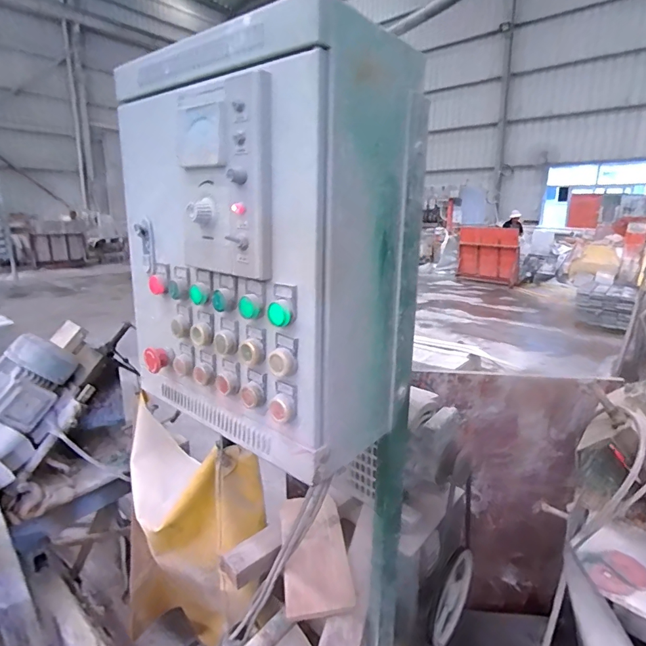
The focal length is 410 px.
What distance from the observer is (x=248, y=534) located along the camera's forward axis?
90.8 centimetres

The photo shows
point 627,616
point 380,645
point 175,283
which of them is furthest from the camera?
point 627,616

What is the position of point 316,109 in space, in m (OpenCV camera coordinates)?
(-0.006, -0.203, 0.372)

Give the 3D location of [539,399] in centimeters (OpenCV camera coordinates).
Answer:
(63.3, 21.7, 117.3)

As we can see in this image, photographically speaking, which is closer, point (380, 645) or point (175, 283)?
point (175, 283)

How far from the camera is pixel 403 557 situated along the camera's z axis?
2.979ft

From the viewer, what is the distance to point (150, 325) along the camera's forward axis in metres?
0.63

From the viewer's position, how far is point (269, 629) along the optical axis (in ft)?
2.75

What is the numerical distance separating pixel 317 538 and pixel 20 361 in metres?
0.80

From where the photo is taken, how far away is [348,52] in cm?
38.5

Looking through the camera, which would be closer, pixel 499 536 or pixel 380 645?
pixel 380 645

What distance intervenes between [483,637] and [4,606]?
1356mm

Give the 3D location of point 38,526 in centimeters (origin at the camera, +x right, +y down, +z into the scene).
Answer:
(-73.8, 52.3, 113.8)

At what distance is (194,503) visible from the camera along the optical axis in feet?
3.08

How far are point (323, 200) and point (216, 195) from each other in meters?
0.14

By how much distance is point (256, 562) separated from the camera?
834mm

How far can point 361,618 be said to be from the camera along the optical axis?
0.75 m

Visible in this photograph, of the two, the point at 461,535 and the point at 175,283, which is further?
the point at 461,535

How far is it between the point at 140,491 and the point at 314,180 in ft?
3.28

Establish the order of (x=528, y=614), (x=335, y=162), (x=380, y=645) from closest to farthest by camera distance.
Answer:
(x=335, y=162) < (x=380, y=645) < (x=528, y=614)

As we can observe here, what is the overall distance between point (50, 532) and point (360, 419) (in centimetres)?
111.6

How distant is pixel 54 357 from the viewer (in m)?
1.08

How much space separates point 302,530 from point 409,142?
0.65 m
